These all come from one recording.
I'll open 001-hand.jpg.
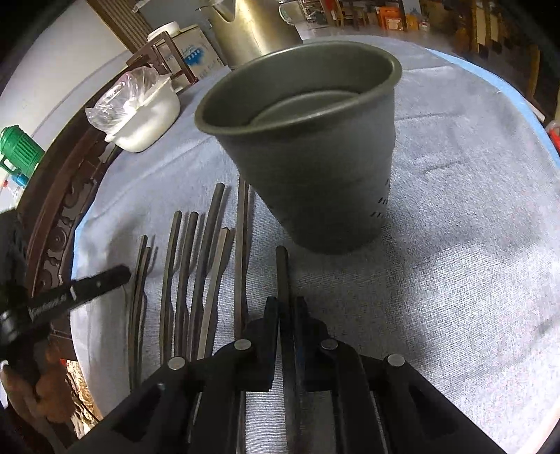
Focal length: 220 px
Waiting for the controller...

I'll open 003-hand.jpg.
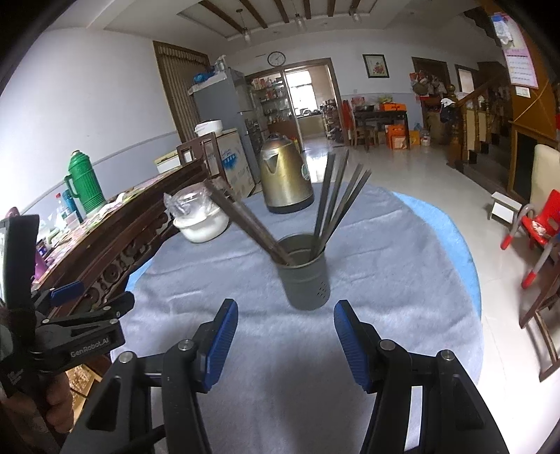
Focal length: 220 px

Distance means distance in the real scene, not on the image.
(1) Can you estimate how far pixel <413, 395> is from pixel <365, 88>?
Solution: 4.841 m
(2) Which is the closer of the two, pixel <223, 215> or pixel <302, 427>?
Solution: Pixel <302, 427>
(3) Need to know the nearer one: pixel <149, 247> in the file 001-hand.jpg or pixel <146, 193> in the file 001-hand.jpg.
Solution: Pixel <149, 247> in the file 001-hand.jpg
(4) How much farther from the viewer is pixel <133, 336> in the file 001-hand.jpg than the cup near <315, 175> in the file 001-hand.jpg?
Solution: 0.094 m
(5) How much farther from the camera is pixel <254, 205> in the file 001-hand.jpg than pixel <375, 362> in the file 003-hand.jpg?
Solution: 0.094 m
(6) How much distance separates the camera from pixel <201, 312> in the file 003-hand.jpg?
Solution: 0.376 m
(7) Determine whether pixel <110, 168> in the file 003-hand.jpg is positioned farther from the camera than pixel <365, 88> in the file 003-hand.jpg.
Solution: Nope
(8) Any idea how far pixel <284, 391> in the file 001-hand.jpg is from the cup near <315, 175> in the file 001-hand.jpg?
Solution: 0.116 m
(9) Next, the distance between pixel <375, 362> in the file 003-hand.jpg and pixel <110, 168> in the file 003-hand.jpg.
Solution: 2.021 m
